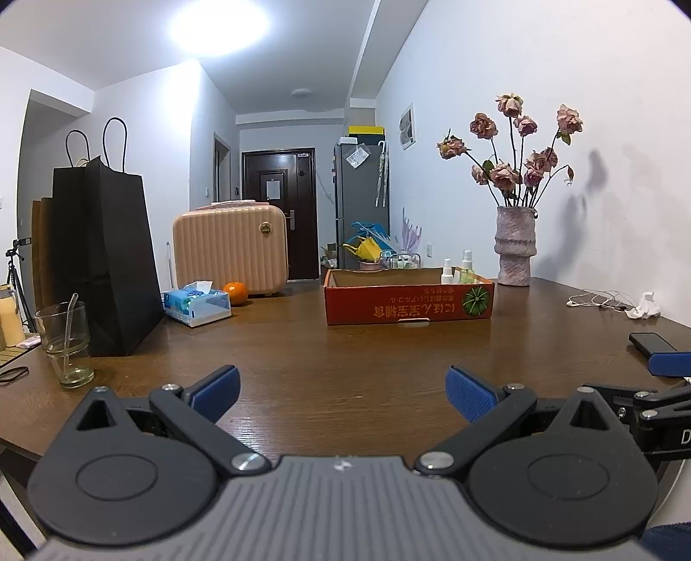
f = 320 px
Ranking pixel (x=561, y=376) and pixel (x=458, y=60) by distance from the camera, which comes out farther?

pixel (x=458, y=60)

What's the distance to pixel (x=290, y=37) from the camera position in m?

2.378 m

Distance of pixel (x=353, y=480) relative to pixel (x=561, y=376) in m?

0.408 m

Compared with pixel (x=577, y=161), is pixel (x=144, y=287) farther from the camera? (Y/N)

N

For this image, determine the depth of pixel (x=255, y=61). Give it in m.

2.762 m

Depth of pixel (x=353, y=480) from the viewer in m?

0.052 m

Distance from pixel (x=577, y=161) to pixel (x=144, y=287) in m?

1.223 m

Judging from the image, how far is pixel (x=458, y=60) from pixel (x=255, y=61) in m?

2.386 m

